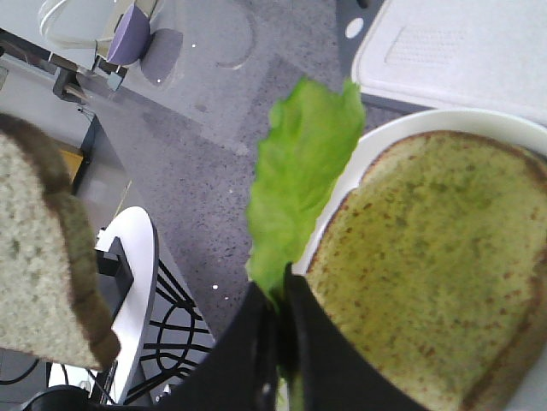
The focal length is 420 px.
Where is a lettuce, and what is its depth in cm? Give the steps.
Position in the image: (318, 124)
Opposite edges: (247, 267), (330, 92)
Apparent span = √((330 − 247)² + (267 − 92)²) = 194 px
Actual span ≈ 5.4 cm
Depth = focal length × actual span ÷ apparent span = 420 × 5.4 ÷ 194 = 11.7 cm
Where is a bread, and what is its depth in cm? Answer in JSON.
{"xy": [54, 240], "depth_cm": 19.1}
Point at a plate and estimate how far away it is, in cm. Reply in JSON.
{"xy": [500, 126], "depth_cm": 16.9}
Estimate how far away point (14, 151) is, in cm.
17.1
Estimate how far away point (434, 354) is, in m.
0.158
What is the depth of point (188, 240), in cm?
41.7
